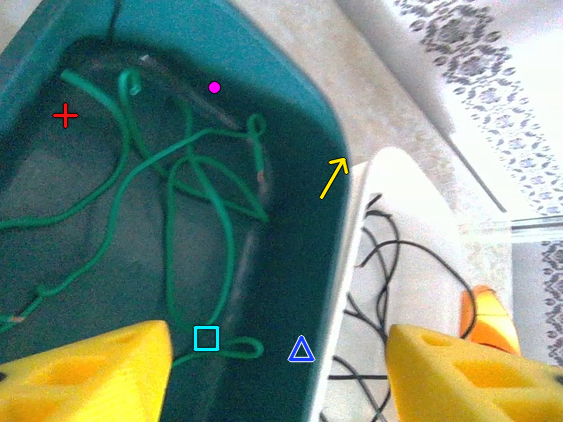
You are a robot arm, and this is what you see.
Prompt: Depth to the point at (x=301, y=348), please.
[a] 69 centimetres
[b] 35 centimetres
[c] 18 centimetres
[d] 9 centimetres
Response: c

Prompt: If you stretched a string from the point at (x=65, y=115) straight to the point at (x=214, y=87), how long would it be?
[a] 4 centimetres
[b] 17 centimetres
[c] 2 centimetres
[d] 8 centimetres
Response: d

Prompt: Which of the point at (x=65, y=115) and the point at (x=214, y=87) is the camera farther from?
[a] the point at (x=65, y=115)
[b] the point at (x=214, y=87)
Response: b

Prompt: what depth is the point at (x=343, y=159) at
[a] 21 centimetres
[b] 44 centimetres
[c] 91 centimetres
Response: a

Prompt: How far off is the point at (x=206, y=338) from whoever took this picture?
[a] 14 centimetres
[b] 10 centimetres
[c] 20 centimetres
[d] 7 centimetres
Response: c

